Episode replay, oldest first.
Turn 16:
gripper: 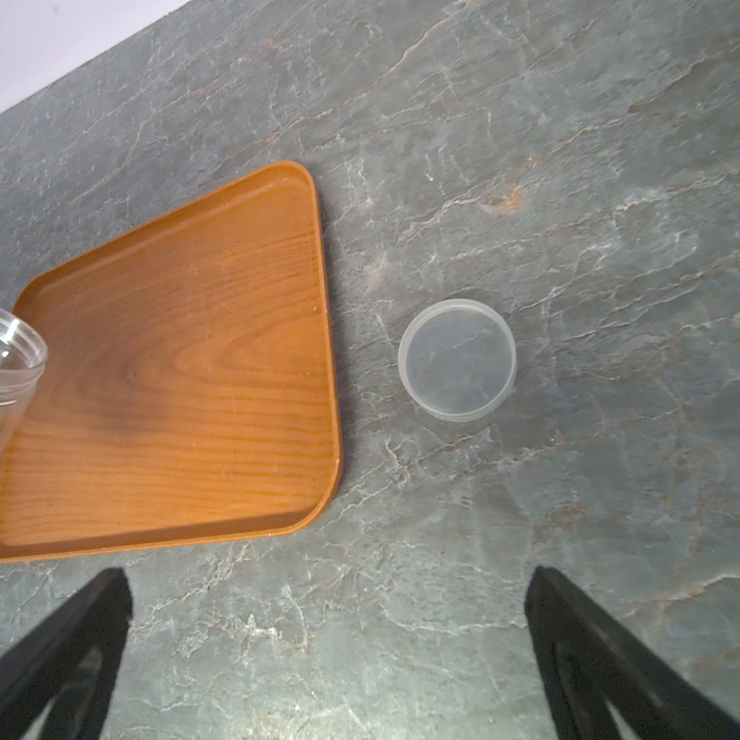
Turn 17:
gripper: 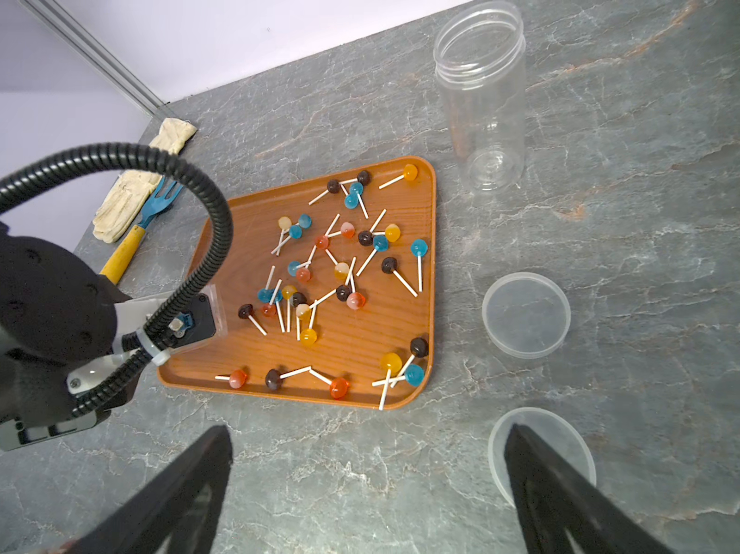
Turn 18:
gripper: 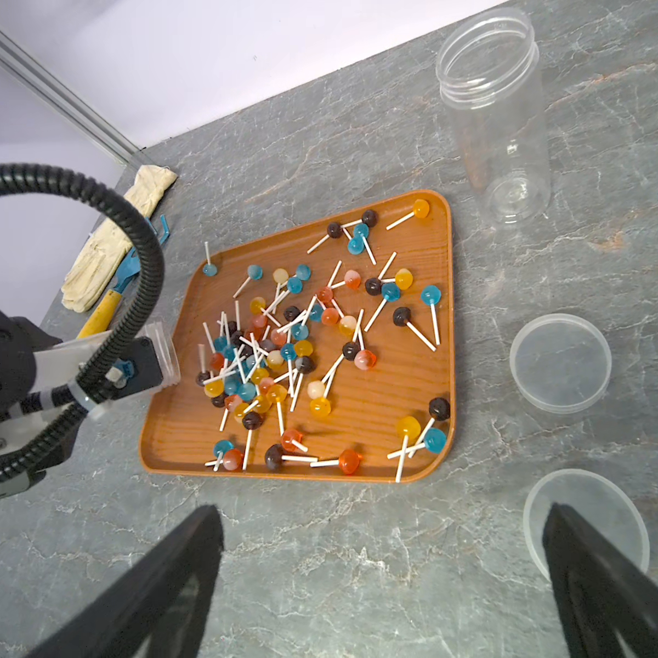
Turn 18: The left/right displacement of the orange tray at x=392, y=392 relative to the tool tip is 7 mm right.
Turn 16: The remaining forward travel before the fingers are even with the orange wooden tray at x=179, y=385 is 178 mm.
